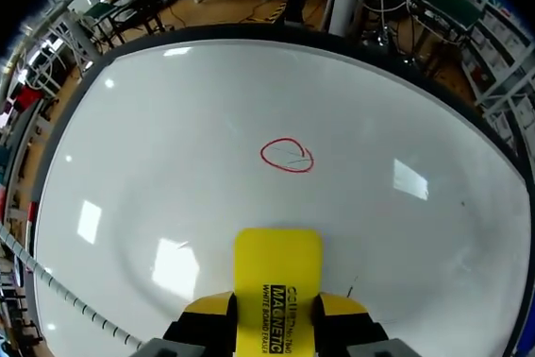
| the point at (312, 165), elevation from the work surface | 0.0 cm |
